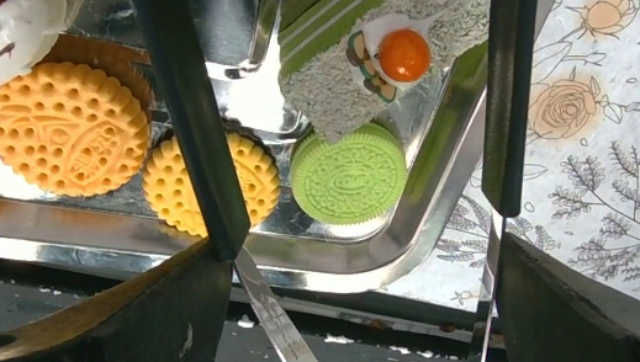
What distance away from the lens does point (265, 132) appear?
7.74 inches

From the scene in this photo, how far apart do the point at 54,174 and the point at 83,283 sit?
0.072 meters

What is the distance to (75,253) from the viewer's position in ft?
0.688

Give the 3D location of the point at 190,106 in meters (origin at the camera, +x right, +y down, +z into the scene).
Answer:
(-0.027, -0.016, 0.115)

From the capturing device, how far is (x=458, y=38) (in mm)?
141

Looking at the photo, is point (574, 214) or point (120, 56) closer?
point (120, 56)

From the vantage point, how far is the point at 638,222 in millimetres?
239

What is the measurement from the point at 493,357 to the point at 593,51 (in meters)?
0.182

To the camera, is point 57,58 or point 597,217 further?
point 597,217

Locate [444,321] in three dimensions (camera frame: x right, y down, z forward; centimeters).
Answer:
(6.5, 7.4, 27.3)

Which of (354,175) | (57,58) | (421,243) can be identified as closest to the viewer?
(57,58)

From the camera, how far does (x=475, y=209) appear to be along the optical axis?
227 millimetres

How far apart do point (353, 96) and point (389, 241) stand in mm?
98

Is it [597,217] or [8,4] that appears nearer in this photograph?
[8,4]

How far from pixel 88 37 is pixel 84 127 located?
0.028 m

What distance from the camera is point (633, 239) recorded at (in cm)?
24.6

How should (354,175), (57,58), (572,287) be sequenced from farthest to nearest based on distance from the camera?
1. (354,175)
2. (57,58)
3. (572,287)

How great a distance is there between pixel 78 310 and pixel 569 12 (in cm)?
17.2

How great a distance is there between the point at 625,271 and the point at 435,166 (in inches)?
5.32

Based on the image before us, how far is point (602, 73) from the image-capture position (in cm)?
19.2

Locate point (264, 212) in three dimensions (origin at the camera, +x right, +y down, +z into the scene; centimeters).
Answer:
(-2.1, 1.2, 20.8)

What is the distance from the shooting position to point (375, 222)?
225 millimetres

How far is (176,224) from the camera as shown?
21.0cm
